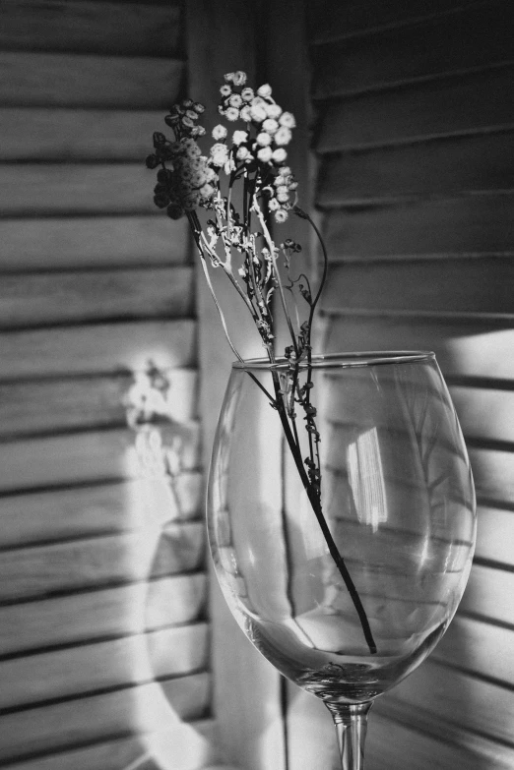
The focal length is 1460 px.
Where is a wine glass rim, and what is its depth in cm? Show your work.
Position in the image: (343, 360)
Opposite edges: (232, 366), (433, 356)
Apparent size = sqrt((433 - 232)**2 + (366 - 356)**2) = 201 px
Actual size ~ 6.6 cm
Depth = focal length * actual size / apparent size = 1460 * 6.6 / 201 = 47.9 cm
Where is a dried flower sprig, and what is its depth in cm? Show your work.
Position in the image: (252, 248)
Opposite edges: (224, 75), (370, 649)
Apparent size = sqrt((370 - 224)**2 + (649 - 75)**2) = 592 px
Actual size ~ 20.1 cm
Depth = focal length * actual size / apparent size = 1460 * 20.1 / 592 = 49.6 cm
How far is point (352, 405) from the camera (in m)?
0.457
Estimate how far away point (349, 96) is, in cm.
61.6
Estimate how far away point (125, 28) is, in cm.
61.9
